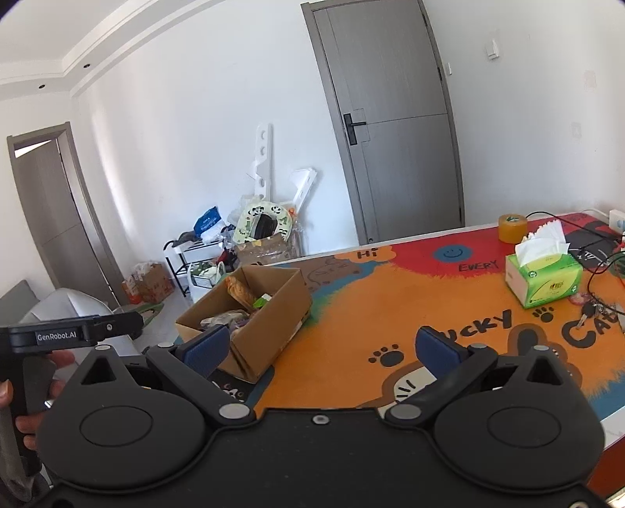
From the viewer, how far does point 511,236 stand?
600mm

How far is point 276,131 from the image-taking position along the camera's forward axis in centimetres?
196.0

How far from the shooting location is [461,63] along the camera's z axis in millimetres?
1293

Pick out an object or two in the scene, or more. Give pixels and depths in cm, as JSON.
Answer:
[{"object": "green tissue box", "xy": [543, 273], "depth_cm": 37.9}]

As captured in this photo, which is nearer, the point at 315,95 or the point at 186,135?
the point at 315,95

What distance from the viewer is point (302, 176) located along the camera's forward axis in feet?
6.662

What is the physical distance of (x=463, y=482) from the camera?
3.4 centimetres

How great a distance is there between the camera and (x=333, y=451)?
0.046 metres

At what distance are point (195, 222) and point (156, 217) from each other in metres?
0.427

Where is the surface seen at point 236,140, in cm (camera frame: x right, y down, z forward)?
(-64.0, -88.4, 201.0)

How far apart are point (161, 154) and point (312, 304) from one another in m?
2.225

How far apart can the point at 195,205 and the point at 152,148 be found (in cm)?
66.4

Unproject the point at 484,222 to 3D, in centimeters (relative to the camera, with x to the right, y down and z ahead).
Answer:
(106.0, -23.1, 168.0)

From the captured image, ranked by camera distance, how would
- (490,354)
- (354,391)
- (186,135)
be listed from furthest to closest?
(186,135)
(354,391)
(490,354)

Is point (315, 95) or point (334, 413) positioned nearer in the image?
point (334, 413)

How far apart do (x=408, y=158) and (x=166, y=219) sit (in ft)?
6.893

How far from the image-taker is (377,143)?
194.4cm

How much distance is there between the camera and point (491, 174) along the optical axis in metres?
1.408
